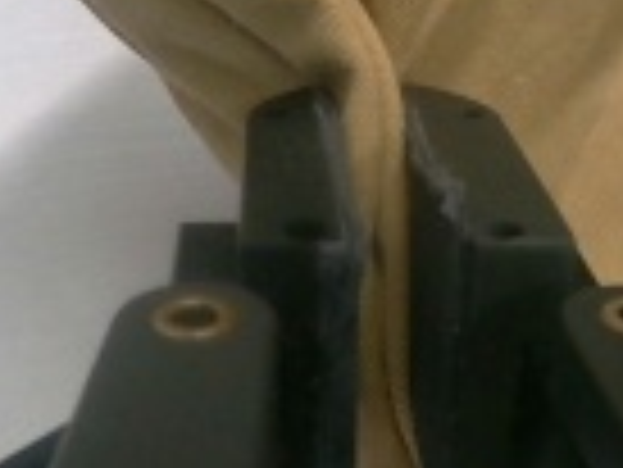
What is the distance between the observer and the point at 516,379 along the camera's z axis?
0.279 ft

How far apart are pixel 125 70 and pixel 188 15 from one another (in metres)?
0.10

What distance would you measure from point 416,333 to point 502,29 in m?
0.05

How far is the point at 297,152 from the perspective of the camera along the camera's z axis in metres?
0.10

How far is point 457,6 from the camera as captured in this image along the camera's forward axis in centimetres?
12.0

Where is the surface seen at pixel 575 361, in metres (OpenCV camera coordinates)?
(0.020, 0.009, 0.073)

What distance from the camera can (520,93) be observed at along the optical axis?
135 millimetres

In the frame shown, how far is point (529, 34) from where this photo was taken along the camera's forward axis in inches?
5.17

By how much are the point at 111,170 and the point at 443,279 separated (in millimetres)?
111

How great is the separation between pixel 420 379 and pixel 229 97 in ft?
0.12

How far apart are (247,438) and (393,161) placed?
0.04 meters

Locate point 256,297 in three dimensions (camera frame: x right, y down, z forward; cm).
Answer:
(-0.4, 0.5, 7.9)

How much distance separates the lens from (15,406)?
15.9cm

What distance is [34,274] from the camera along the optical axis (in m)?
0.17

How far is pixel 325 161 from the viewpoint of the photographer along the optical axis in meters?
0.09

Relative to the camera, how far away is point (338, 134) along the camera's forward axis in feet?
0.33

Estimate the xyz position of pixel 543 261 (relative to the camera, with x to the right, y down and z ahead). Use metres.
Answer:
(0.019, 0.002, 0.082)
